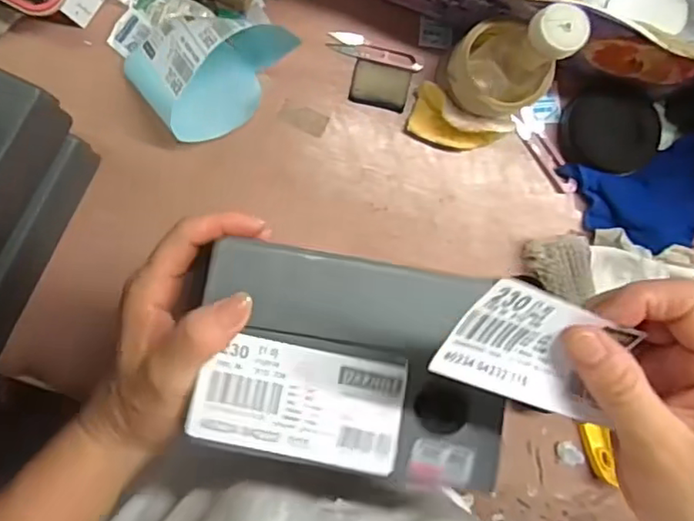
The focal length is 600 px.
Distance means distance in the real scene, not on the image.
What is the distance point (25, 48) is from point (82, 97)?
3.13 inches

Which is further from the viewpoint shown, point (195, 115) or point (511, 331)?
point (195, 115)

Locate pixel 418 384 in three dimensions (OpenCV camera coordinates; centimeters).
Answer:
(3.4, 5.9, 31.2)

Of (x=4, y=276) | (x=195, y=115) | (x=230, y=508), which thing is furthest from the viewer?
(x=195, y=115)

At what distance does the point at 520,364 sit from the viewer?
10.82 inches

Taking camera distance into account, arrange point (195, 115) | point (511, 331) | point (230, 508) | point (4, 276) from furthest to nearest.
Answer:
point (195, 115) → point (4, 276) → point (230, 508) → point (511, 331)

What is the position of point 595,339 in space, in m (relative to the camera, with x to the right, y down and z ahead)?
(0.102, 0.030, 0.266)

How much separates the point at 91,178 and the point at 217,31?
0.19 metres

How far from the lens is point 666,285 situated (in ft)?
0.88

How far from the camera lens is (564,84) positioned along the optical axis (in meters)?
0.63

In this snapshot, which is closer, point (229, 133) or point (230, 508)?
point (230, 508)

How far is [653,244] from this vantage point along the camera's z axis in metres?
0.62

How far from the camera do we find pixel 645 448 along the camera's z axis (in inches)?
10.47

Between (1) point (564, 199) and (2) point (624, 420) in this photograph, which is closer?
(2) point (624, 420)

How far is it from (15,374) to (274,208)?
0.30 meters

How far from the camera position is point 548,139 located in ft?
2.06

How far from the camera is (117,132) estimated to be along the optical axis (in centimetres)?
56.5

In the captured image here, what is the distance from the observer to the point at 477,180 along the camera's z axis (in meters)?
0.62

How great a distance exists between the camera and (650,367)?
298mm

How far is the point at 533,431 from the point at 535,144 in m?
0.28

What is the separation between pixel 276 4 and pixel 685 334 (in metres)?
0.48

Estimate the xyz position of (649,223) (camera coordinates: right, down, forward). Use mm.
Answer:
(298, -42, 624)

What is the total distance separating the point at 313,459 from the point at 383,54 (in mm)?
433
